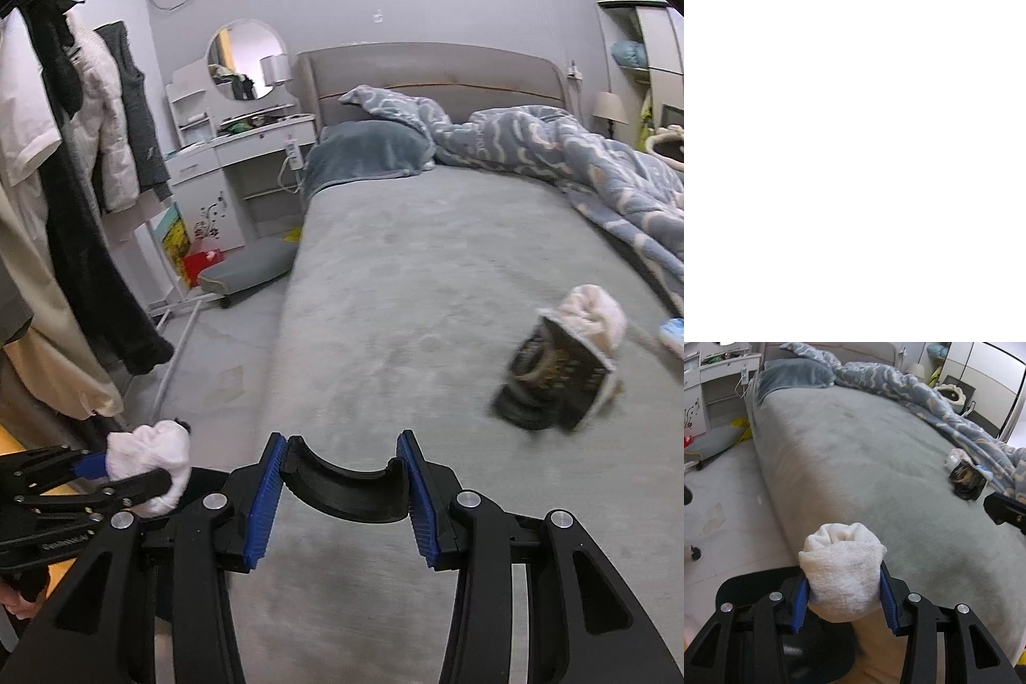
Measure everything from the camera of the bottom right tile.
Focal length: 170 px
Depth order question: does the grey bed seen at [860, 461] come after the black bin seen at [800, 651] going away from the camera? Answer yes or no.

No.

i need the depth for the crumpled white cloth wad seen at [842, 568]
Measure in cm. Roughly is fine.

9 cm.

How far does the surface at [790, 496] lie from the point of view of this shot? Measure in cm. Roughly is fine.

35 cm.

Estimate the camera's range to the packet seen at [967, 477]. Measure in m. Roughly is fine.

0.27 m.

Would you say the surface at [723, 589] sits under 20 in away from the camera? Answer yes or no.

Yes.

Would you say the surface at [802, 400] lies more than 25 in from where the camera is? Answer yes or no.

No.

